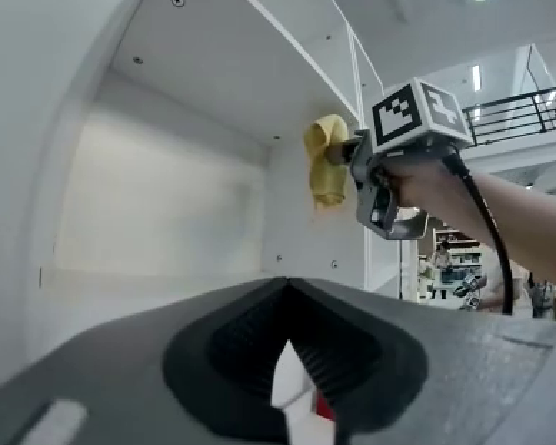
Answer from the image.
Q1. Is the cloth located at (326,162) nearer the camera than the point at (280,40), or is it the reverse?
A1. The point at (280,40) is closer to the camera.

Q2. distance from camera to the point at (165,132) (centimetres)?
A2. About 32.3 centimetres.

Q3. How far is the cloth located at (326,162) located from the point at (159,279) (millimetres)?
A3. Around 318 millimetres.

